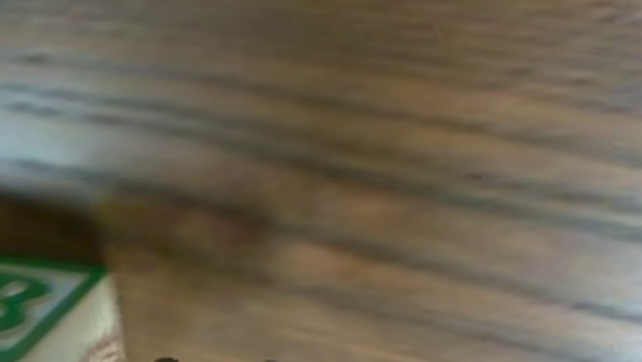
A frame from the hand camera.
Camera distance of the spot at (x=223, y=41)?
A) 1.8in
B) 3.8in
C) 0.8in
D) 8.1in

B

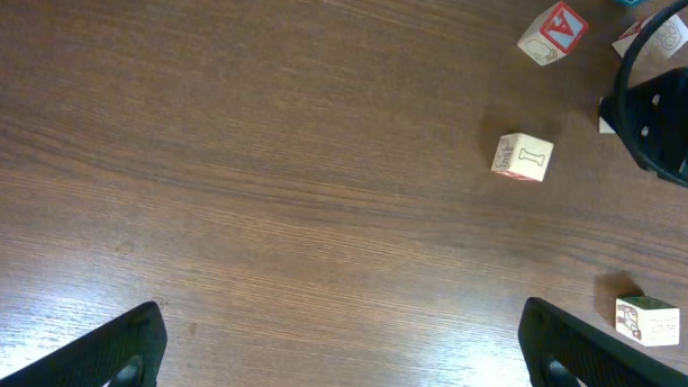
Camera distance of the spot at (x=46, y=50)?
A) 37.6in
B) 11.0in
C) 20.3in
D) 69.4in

B

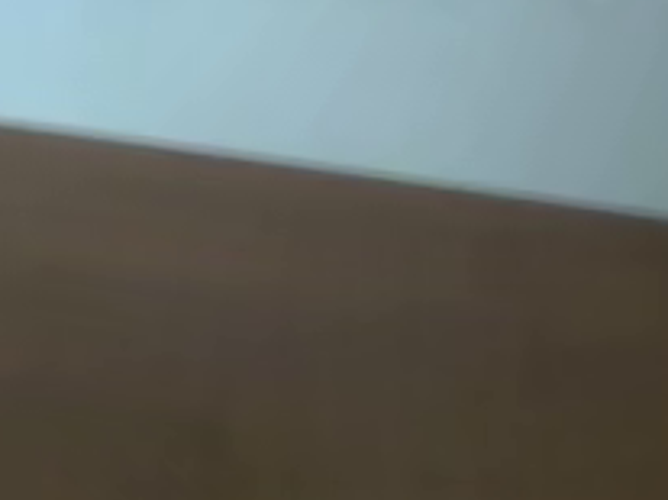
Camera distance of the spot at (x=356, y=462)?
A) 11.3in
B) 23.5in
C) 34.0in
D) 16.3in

D

